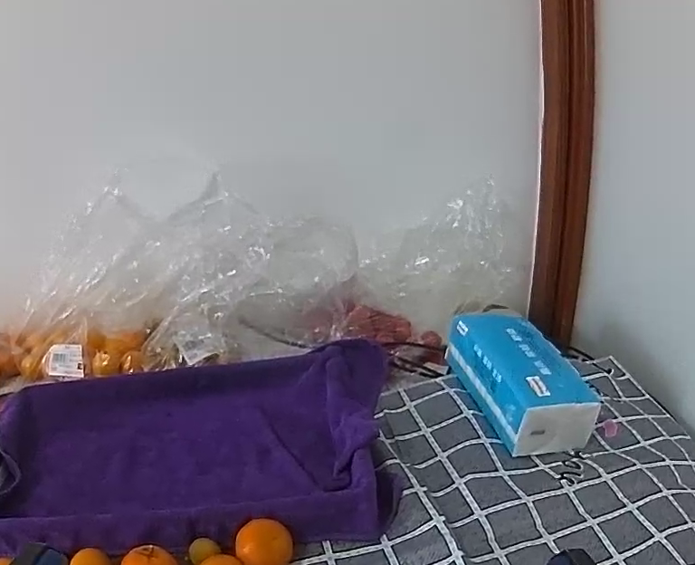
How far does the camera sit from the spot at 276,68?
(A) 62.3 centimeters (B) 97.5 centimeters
(A)
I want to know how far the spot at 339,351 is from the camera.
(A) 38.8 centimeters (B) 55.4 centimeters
(B)
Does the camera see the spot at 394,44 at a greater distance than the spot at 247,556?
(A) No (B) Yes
(B)
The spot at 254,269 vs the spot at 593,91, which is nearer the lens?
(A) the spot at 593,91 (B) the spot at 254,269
(B)
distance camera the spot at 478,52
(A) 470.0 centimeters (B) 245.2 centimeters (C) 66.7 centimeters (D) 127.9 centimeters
(C)
